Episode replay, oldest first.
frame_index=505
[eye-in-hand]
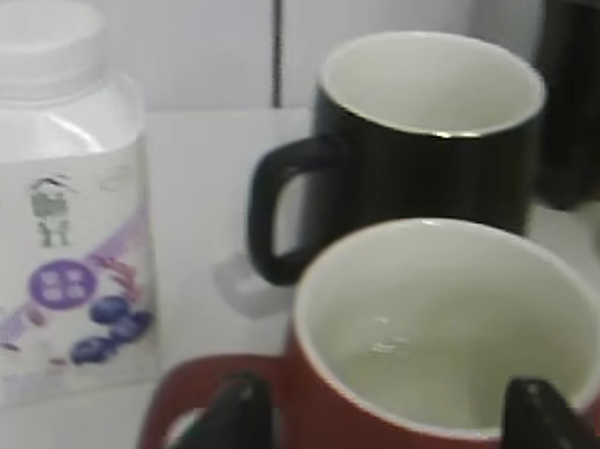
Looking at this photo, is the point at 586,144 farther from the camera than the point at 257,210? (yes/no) Yes.
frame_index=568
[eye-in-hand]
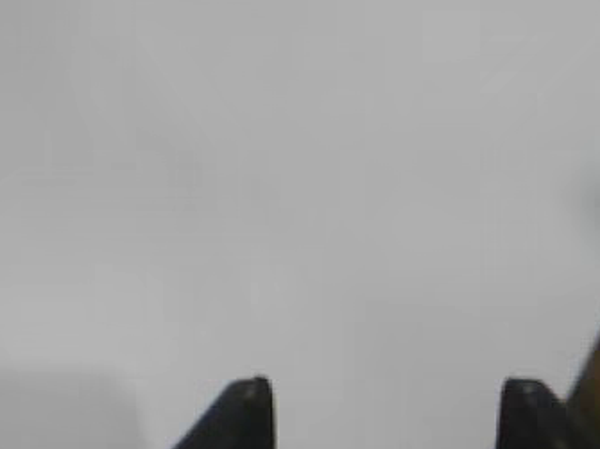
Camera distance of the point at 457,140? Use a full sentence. By my estimate, the point at 457,140 is 335 mm from the camera.
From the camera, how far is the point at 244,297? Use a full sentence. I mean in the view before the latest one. The range from the camera to the point at 244,297 is 341 mm.
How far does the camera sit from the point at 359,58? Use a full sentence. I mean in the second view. Relative to the camera, the point at 359,58 sits at a depth of 354 mm.
